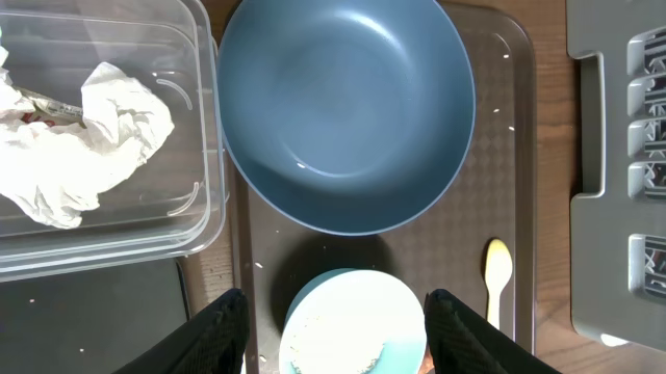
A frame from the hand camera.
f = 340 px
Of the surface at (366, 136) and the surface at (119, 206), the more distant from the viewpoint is the surface at (366, 136).
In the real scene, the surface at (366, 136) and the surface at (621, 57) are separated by 26.2cm, point to point.
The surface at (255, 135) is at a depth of 26.6cm.
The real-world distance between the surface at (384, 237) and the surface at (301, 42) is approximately 18.4cm.
